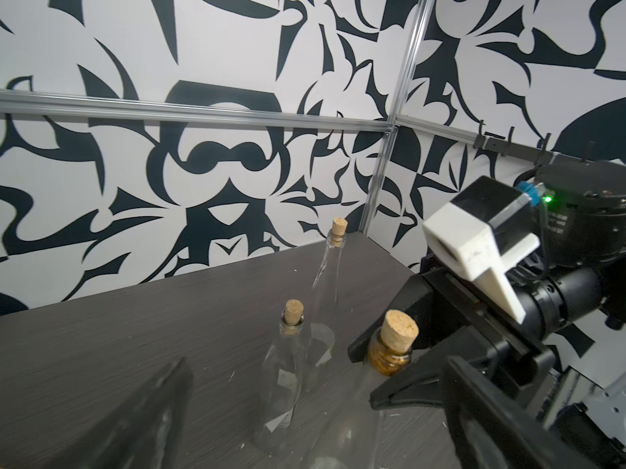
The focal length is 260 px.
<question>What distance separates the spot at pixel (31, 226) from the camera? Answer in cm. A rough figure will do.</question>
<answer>52 cm</answer>
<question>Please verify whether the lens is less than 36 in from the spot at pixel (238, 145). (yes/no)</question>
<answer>yes</answer>
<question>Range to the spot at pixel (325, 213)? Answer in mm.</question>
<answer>994 mm</answer>
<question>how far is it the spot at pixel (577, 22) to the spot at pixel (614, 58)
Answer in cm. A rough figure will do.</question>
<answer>10 cm</answer>
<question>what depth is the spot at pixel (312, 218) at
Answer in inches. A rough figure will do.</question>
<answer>38 in</answer>
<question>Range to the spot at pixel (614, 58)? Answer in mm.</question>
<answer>514 mm</answer>
